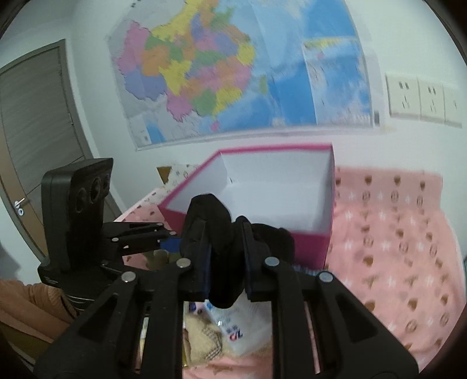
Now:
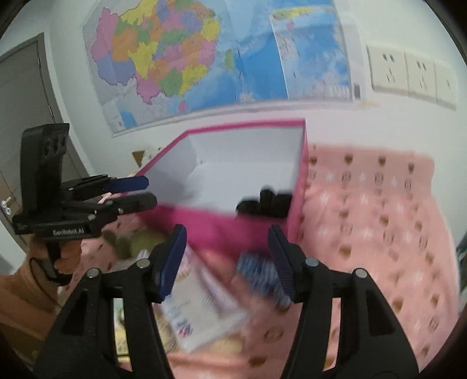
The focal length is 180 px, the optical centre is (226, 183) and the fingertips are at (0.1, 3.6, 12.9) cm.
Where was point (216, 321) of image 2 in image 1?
[262, 325]
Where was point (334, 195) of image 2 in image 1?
[357, 212]
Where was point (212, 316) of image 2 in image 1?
[259, 321]
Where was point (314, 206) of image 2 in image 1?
[340, 222]
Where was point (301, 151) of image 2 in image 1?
[330, 173]
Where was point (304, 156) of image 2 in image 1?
[335, 179]
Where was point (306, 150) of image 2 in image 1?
[334, 173]
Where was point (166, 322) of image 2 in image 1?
[216, 328]
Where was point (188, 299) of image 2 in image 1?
[238, 306]
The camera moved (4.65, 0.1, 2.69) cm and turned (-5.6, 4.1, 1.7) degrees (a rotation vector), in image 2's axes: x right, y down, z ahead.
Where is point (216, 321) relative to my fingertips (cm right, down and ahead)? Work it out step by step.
Same point in image 1: (262, 325)
Lens distortion: too large to triangulate
Estimated depth ≈ 15.2 cm
Right of the camera ≈ -1.1 cm
Down from the camera ≈ 14.9 cm
From the fingertips = (right, down, depth) - fingertips = (-1.1, 14.9, 15.2) - (0.1, 3.6, 12.9) = (-1.2, 11.3, 2.3) cm
If I closed now, would that point be between the fingertips? no
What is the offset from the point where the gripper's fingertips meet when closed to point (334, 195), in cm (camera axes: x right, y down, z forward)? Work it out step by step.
Same point in image 1: (357, 212)
Lens distortion: too large to triangulate
Estimated depth ≈ 28.3 cm
Right of the camera ≈ 19.6 cm
Down from the camera ≈ 2.2 cm
From the fingertips = (right, down, depth) - fingertips = (19.6, 2.2, 28.3) - (0.1, 3.6, 12.9) = (19.5, -1.4, 15.4) cm
If I closed now, would that point be between the fingertips? no
